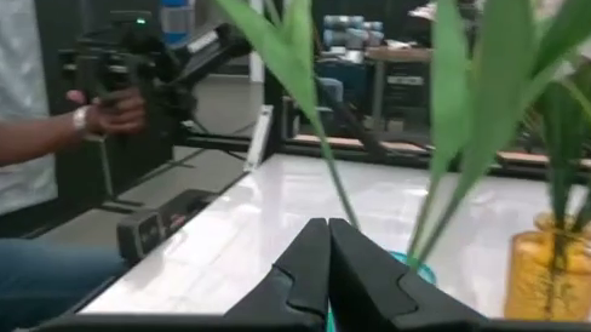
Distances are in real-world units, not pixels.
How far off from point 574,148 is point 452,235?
10.16 inches

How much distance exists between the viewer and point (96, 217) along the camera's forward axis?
94.80 inches

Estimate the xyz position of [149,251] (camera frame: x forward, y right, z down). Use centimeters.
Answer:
(44.9, -16.8, 9.9)

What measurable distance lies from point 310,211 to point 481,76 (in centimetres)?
45.7

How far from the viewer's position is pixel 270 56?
0.721 ft

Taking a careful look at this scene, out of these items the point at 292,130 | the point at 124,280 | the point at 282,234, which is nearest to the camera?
the point at 124,280

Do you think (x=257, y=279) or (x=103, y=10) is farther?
(x=103, y=10)

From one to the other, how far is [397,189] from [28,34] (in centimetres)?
212.2

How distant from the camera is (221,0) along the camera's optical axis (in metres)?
0.217

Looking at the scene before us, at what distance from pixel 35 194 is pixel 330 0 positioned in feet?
11.255

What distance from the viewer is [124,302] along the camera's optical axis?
0.368 m

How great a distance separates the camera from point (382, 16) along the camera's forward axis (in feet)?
13.870

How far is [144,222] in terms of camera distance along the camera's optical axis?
17.29 inches

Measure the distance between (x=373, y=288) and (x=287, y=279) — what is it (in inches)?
0.58

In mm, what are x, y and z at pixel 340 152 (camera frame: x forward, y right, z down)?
(812, 94, -29)

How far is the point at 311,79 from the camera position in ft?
0.726

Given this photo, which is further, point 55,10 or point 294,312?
point 55,10

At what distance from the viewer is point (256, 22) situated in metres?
0.218

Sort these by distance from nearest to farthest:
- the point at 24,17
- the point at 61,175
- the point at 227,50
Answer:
the point at 227,50
the point at 24,17
the point at 61,175

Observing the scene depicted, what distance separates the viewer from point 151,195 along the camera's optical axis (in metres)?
2.768

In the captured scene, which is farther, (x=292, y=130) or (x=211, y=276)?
(x=292, y=130)

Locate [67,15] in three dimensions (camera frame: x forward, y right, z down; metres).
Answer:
(2.172, -1.288, -0.850)

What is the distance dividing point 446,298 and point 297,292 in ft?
0.079
